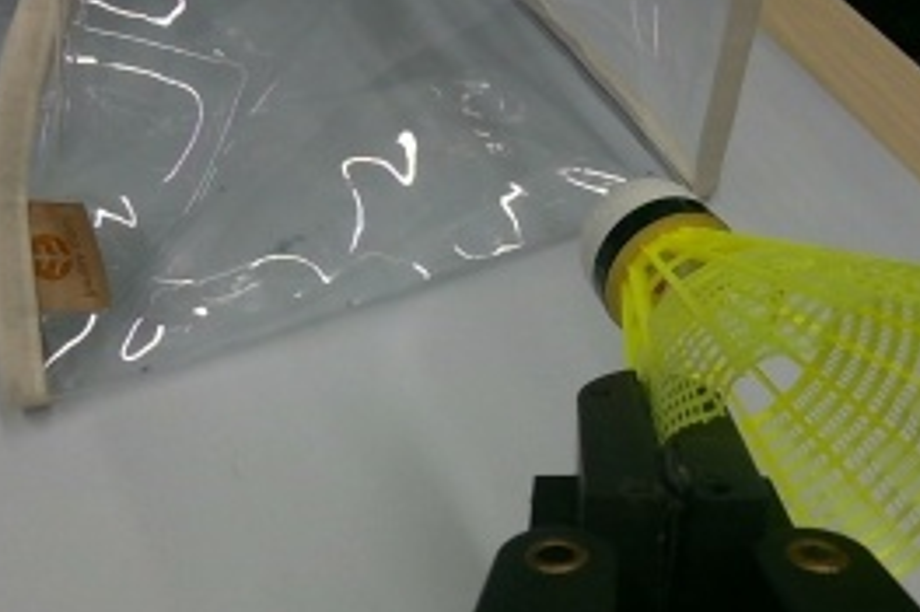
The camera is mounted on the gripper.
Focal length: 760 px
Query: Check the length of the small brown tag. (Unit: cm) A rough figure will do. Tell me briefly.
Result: The object referred to as the small brown tag is roughly 3 cm long.
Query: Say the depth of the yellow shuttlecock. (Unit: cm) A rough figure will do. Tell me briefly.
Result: Relative to the camera, the yellow shuttlecock sits at a depth of 11 cm.
